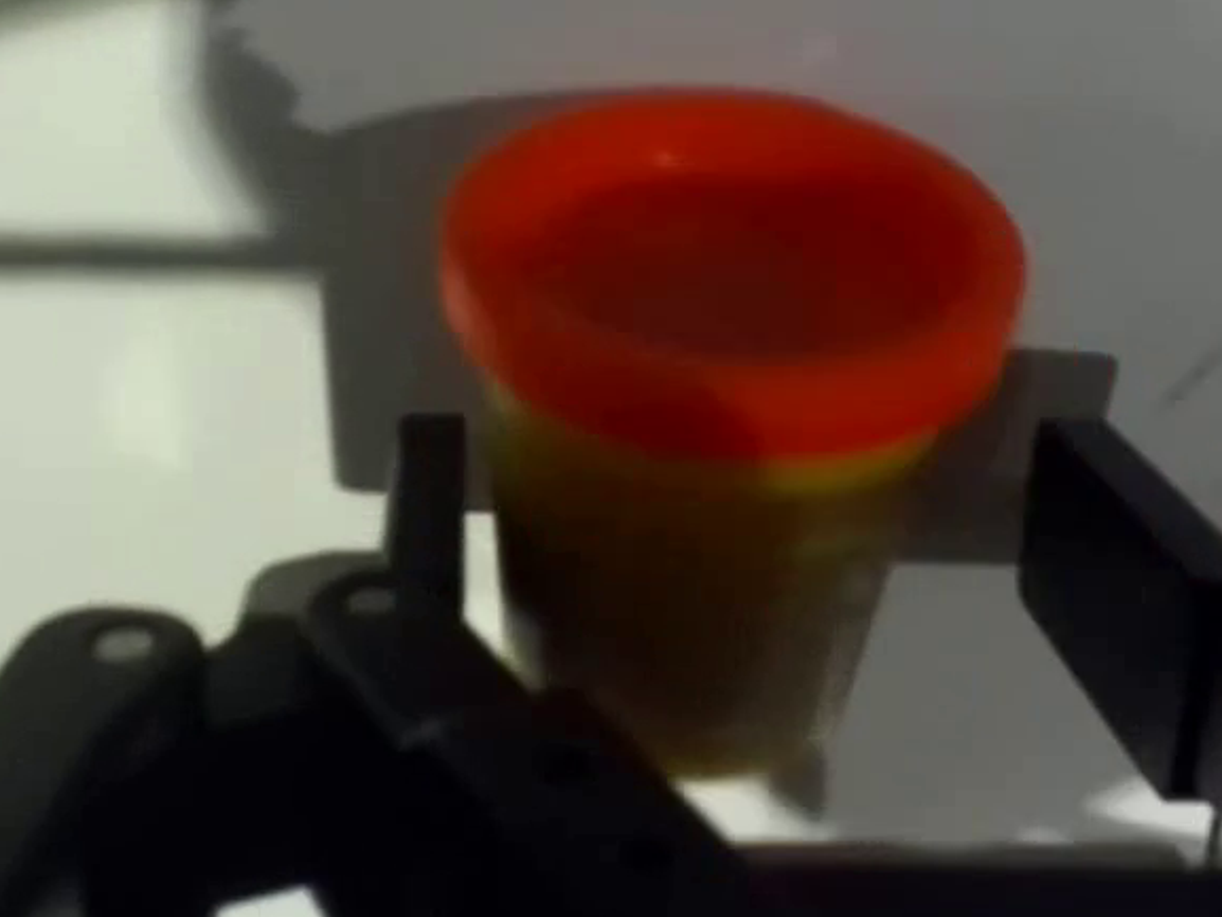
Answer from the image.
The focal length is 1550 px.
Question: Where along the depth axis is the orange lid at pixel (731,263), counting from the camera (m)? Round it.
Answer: Close to 0.15 m.

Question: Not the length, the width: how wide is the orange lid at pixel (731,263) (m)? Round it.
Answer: Best guess: 0.05 m.

